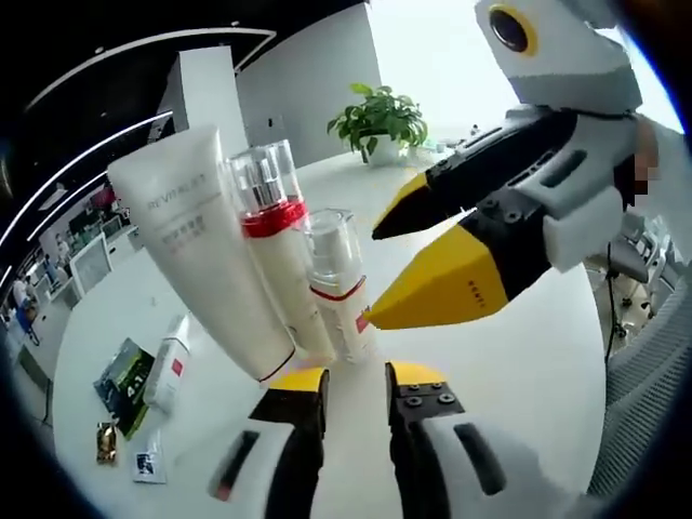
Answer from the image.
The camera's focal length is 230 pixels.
(1) Has the surface at (359,409) got more than 6 cm of space between it and the camera?
Solution: yes
(2) Say the depth of the surface at (349,361). (Unit: centimetres) Round it.
Solution: approx. 17 cm
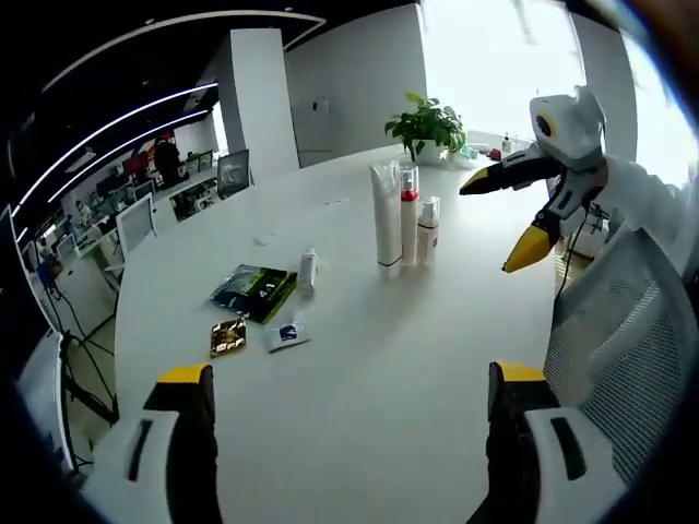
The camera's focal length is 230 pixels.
(3) Has the surface at (448,352) got more than 10 cm of space between it and the camera?
Solution: yes
(4) Say the depth of the surface at (370,105). (Unit: centimetres) Round it.
Solution: approx. 237 cm
